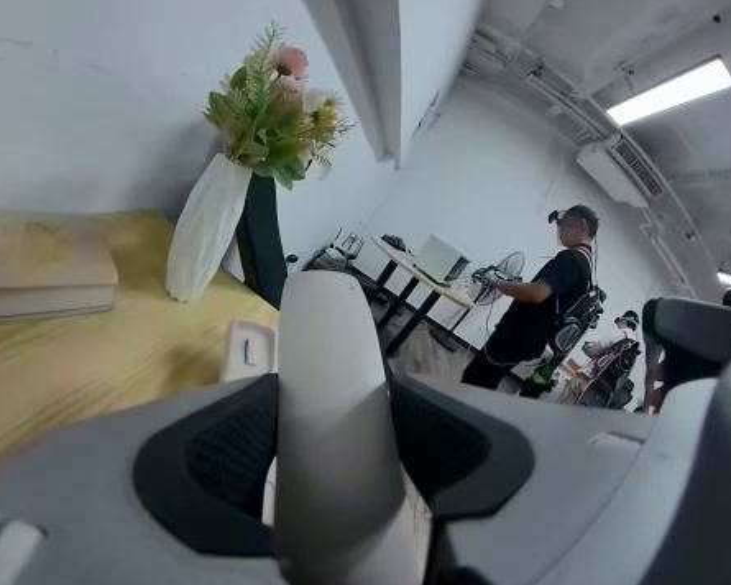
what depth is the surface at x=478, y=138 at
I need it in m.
2.83
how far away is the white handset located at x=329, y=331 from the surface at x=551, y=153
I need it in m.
4.26
